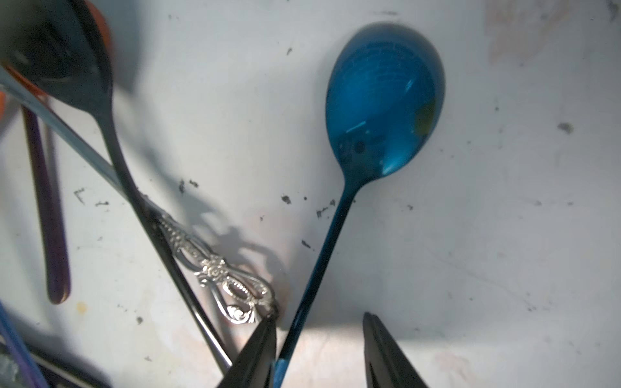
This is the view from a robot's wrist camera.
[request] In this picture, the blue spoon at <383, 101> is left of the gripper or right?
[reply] Right
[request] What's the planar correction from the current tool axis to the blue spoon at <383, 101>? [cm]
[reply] Right 2.3 centimetres, up 8.2 centimetres
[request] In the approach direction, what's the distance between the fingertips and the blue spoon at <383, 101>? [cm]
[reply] ~1.3 centimetres
